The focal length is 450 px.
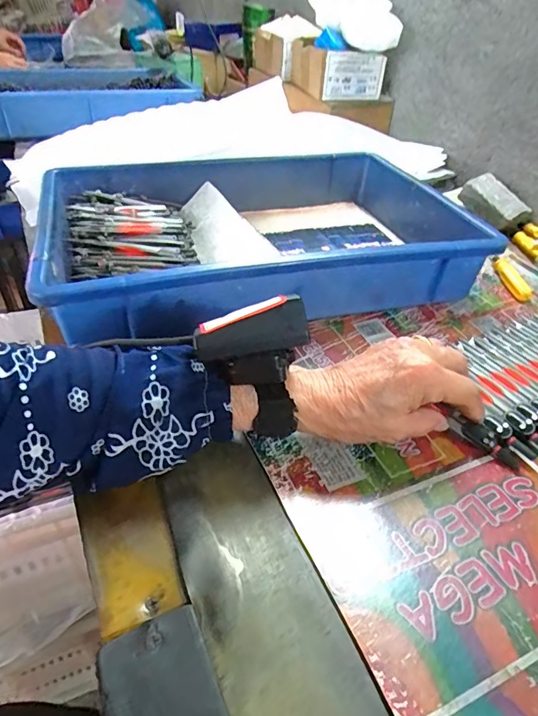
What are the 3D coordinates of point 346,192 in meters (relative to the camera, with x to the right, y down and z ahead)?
(0.111, -0.237, 0.643)

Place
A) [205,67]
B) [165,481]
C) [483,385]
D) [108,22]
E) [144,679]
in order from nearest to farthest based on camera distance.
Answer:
[144,679], [165,481], [483,385], [205,67], [108,22]

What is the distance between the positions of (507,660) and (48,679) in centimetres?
40.8

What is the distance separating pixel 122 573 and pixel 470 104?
2.418ft

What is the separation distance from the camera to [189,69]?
104.8cm

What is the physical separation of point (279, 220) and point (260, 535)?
46.0cm

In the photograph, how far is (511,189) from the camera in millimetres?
626

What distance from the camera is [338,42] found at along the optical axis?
2.379ft

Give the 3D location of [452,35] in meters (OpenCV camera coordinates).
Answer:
(0.266, -0.469, 0.655)

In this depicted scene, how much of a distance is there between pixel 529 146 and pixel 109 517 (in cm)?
66.0

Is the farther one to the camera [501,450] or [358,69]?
[358,69]

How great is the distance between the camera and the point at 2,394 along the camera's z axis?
0.240 metres

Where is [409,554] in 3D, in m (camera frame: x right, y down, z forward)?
(0.083, 0.116, 0.267)

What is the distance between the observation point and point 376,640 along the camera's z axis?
232 millimetres

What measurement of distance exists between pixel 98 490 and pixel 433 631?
20.5cm

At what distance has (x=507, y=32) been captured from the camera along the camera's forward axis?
580mm

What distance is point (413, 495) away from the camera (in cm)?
29.9

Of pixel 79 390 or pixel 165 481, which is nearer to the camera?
pixel 79 390

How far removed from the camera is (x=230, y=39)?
3.317 feet

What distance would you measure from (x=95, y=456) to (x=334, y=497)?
0.151 metres

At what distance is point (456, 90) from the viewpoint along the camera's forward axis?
2.199 ft

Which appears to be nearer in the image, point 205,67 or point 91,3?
point 205,67

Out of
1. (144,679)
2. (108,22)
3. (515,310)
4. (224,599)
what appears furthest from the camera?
(108,22)
